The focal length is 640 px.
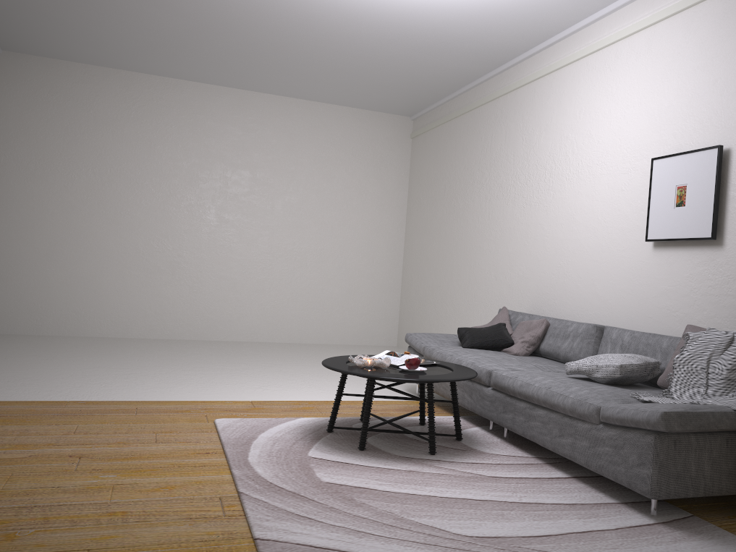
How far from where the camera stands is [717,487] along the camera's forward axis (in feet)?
9.23

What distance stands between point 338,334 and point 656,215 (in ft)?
17.0

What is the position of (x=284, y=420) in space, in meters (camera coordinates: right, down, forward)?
(-0.53, 0.92, 4.12)

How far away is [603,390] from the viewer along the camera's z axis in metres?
3.35

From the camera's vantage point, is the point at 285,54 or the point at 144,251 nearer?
the point at 285,54

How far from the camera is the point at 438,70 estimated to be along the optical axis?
684 cm

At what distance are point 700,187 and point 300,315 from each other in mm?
5609

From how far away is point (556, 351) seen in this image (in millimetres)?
4667

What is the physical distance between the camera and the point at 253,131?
8.30 m

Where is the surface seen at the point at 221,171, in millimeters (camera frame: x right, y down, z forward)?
(-1846, -1327, 8190)

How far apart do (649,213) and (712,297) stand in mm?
762

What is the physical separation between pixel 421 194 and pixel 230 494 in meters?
6.18

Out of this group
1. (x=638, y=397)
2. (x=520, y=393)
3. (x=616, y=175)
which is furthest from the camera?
(x=616, y=175)

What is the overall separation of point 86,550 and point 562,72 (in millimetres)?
5063

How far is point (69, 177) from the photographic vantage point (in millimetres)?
7668

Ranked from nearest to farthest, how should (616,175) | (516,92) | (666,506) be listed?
(666,506)
(616,175)
(516,92)

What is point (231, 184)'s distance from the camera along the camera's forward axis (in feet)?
27.0

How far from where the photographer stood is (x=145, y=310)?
26.1 feet

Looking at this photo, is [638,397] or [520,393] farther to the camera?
[520,393]

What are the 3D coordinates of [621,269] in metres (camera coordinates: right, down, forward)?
(1.87, -0.05, 4.66)

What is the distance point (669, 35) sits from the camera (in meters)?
4.35

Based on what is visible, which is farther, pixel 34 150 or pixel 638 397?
pixel 34 150

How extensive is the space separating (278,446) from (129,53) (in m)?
5.40
